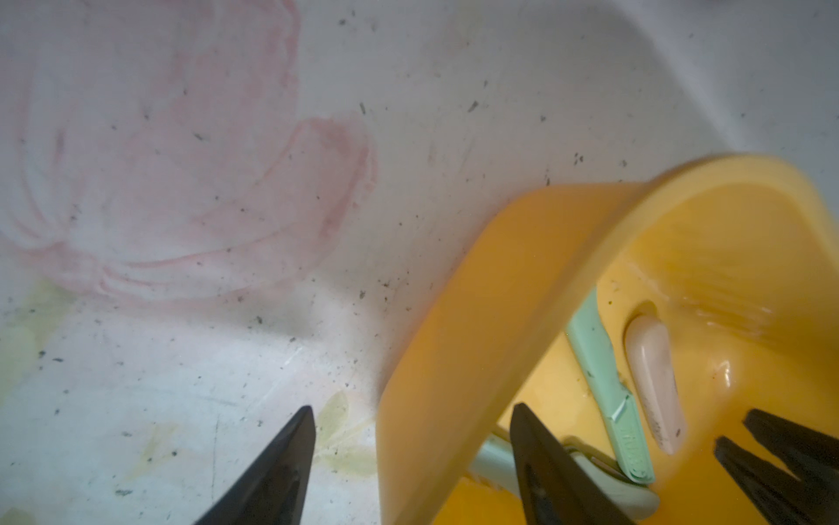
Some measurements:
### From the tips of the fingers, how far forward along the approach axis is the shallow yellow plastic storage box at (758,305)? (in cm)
5.7 cm

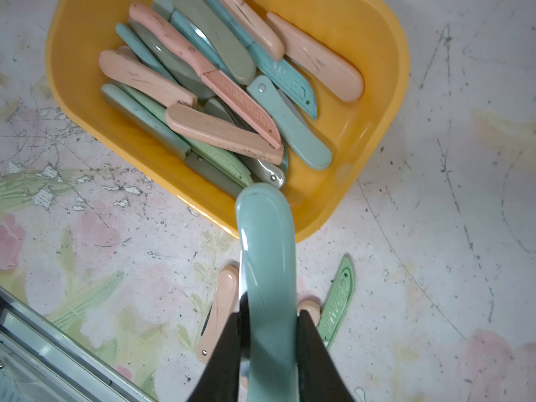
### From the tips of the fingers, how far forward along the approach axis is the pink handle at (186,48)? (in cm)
16.2 cm

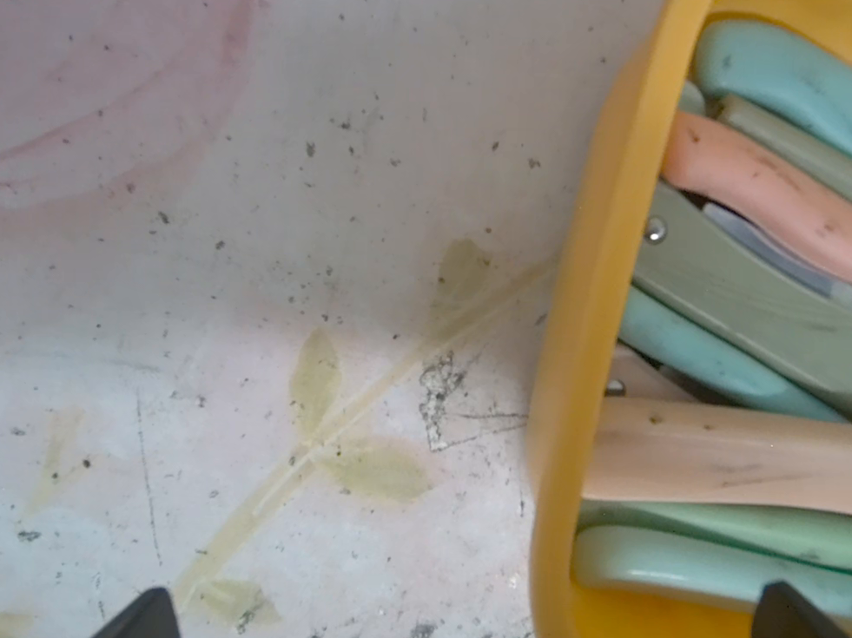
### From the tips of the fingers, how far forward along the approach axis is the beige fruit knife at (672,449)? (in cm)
3.4 cm

